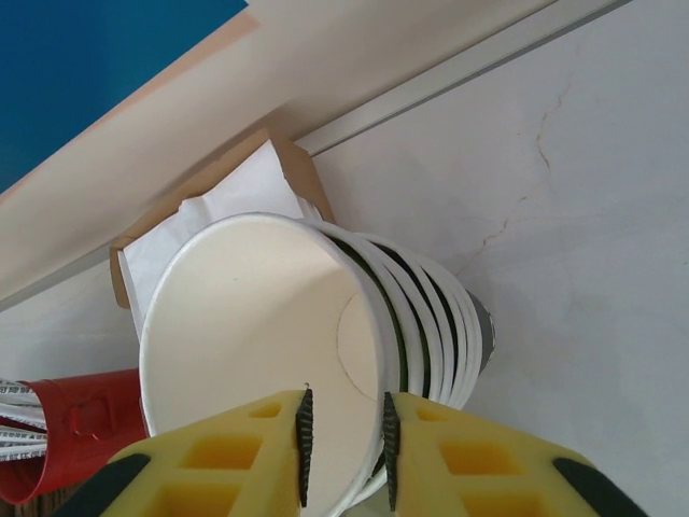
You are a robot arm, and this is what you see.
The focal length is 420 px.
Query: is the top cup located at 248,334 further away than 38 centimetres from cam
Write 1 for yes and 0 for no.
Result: 0
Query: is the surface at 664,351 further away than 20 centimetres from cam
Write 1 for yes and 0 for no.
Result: 1
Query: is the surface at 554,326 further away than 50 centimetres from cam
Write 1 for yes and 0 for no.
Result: 0
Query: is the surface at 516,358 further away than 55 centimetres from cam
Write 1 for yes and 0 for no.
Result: 0
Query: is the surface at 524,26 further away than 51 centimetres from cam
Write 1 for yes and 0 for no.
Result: 0
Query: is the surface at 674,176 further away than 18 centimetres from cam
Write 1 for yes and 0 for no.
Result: 1
